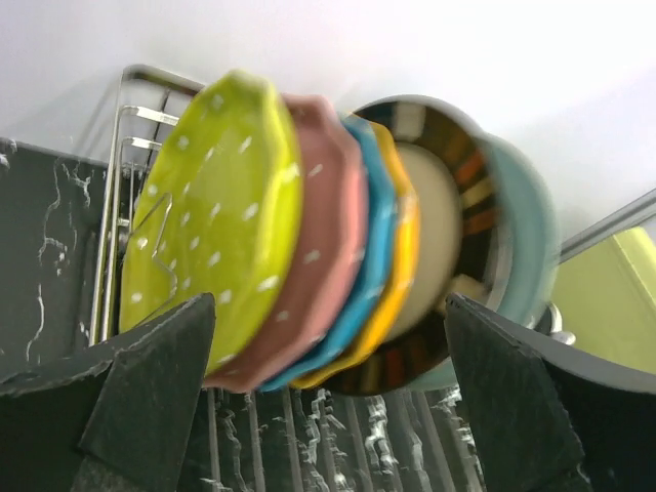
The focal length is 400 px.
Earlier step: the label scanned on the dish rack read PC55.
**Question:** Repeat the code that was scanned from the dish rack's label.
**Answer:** The label scanned on the dish rack read PC55.

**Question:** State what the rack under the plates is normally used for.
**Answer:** Holding and drying dishes

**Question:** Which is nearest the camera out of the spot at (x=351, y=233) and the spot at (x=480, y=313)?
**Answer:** The spot at (x=480, y=313).

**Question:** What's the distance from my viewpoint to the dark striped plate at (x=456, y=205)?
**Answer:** 258 mm.

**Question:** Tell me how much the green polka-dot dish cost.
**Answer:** I can't tell its price from the photo.

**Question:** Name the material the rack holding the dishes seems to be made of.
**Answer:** Shiny metal wire

